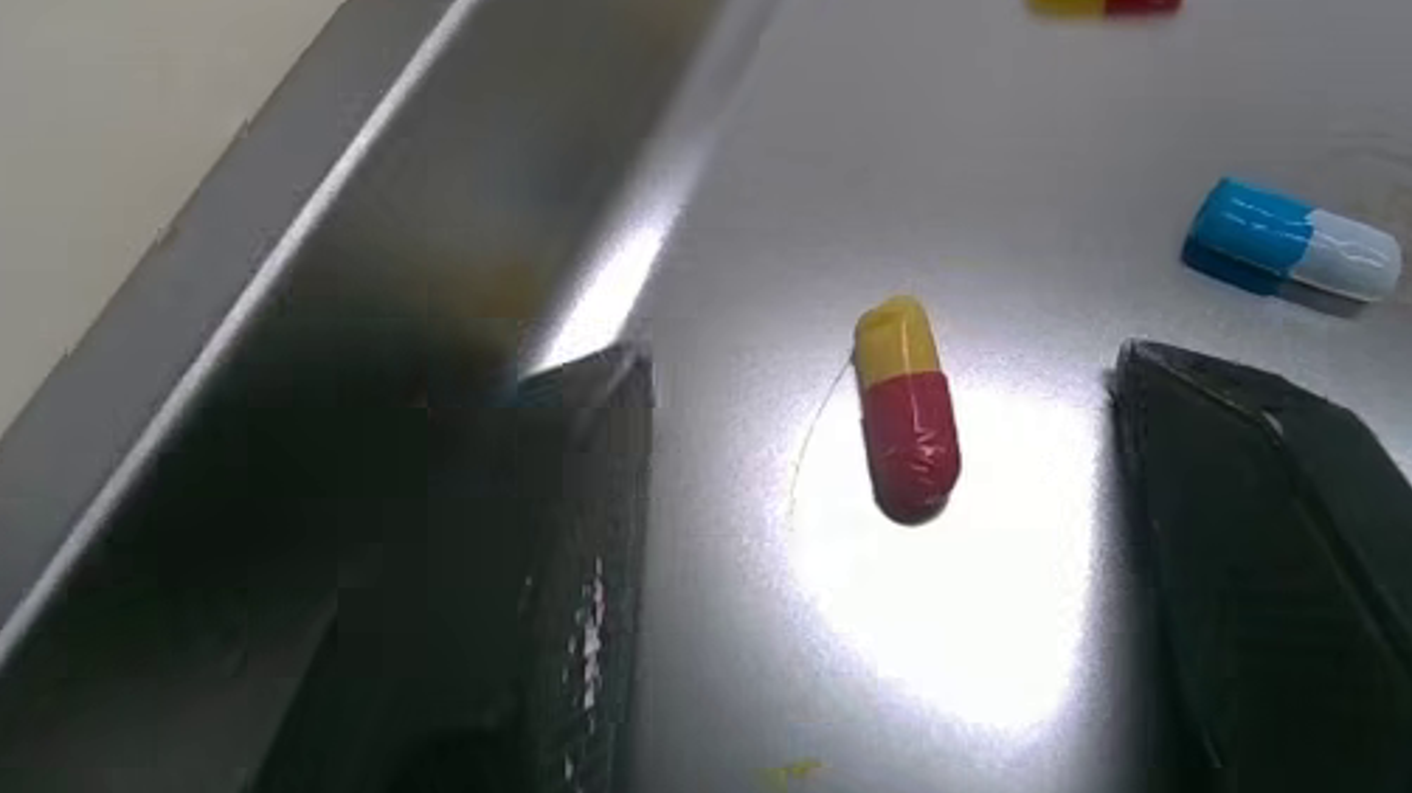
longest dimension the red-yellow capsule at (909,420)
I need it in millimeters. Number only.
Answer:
20
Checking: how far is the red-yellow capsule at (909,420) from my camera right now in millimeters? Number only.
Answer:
97
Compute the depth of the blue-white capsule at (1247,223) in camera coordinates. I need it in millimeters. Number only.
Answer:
104
